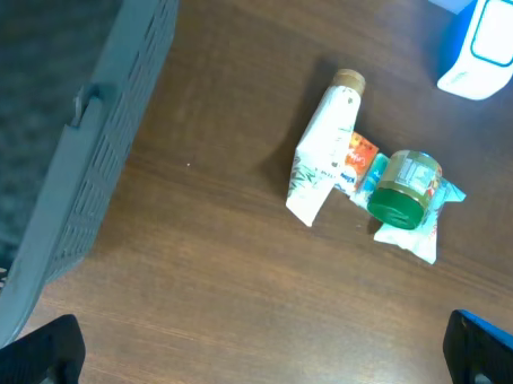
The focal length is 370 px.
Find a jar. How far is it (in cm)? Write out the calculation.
Pixel: (409, 181)
Edge pixels: (389, 224), (422, 153)
Size in pixels = sqrt((422 - 389)^2 + (224 - 153)^2) = 78 px
True size ≈ 9.6 cm
Depth = focal length * true size / size in pixels = 370 * 9.6 / 78 = 45.5 cm
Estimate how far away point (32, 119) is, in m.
0.414
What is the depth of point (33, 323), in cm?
41.1
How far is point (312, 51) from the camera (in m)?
0.530
